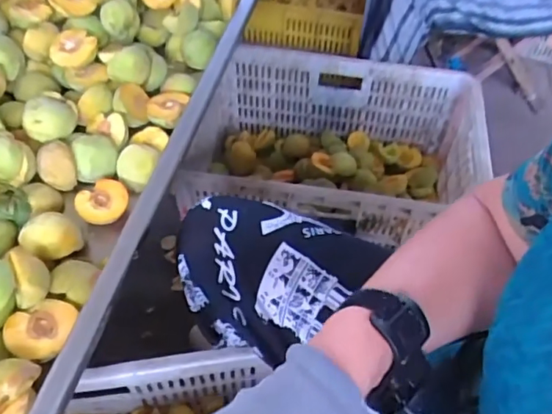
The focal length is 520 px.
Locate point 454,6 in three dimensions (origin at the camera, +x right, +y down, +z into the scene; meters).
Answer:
(0.334, -0.376, 0.966)

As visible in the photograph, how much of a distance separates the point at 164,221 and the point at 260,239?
24.38 inches

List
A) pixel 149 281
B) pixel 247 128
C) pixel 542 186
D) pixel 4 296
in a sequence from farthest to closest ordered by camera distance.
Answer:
pixel 247 128, pixel 149 281, pixel 4 296, pixel 542 186

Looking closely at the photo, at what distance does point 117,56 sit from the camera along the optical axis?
69.2 centimetres

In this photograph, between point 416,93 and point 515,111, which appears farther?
point 515,111

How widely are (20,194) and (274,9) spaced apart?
71.3 cm

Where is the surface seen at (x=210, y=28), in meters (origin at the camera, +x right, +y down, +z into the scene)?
(-0.099, -0.270, 0.799)

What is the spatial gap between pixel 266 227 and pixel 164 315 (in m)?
0.56

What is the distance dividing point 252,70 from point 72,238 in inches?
23.35

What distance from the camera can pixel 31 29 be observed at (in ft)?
2.39

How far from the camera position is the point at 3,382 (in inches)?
17.26

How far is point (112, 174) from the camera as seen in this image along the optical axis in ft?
2.13

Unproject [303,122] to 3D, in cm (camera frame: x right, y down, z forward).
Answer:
(6.0, -18.4, 113.6)

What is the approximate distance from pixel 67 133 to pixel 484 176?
61.8 centimetres

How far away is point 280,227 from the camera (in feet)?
1.71

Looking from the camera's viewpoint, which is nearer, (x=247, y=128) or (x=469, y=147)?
(x=469, y=147)

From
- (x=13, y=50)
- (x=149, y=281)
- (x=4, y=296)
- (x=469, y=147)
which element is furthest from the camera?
(x=149, y=281)

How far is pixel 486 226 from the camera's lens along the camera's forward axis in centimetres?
35.9

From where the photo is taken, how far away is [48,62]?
764mm

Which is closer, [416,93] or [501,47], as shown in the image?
[416,93]

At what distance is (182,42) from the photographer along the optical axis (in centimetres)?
80.0

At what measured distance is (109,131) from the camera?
67.2 cm

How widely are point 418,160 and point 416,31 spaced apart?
263 mm
